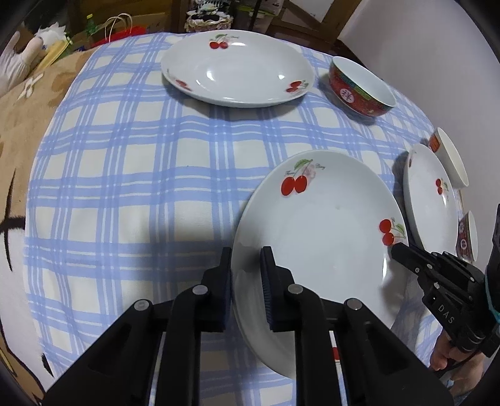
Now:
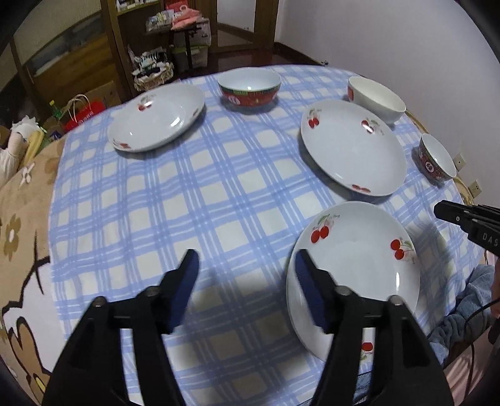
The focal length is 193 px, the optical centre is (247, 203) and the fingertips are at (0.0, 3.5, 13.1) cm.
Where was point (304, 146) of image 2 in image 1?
[401, 188]
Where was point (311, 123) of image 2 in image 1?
[409, 163]
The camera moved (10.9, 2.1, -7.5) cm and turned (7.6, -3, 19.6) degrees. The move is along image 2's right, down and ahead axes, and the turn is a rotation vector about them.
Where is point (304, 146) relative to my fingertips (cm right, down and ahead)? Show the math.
Match in image 1: (401, 188)
Lens distortion: too large to triangulate
Depth ~ 26.8 cm
Right of the camera ~ 8.4 cm
Down from the camera ~ -8.5 cm
Offset = (right, down, depth) - fingertips = (8.4, -8.5, 26.8) - (0.0, 3.5, 13.1) = (8.4, -12.0, 13.7) cm
Between the fingers? no
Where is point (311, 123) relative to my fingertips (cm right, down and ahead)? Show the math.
Match in image 1: (409, 163)
Lens distortion: too large to triangulate
Depth ~ 27.4 cm
Right of the camera ~ 10.0 cm
Down from the camera ~ -12.7 cm
Offset = (right, down, depth) - fingertips = (10.0, -12.7, 27.4) - (0.0, 3.5, 13.1) = (10.0, -16.2, 14.3) cm
Between the fingers? no
